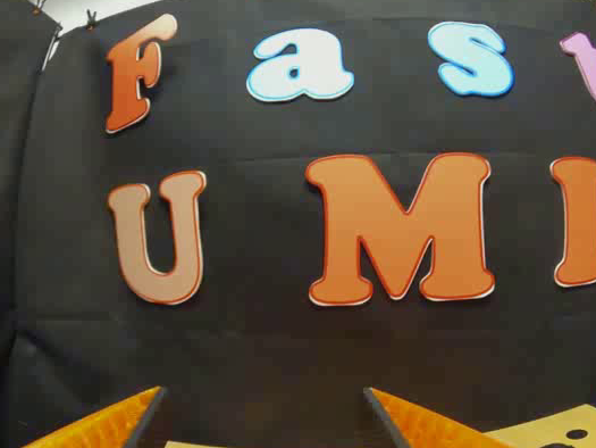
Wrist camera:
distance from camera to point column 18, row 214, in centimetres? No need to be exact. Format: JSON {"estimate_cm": 85}
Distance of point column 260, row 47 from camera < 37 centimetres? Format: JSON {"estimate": false}
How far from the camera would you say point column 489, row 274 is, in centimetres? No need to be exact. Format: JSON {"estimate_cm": 69}
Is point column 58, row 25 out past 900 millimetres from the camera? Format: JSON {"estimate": true}
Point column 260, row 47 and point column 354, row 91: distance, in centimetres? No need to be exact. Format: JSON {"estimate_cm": 29}
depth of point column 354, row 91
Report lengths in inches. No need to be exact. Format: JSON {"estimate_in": 32}
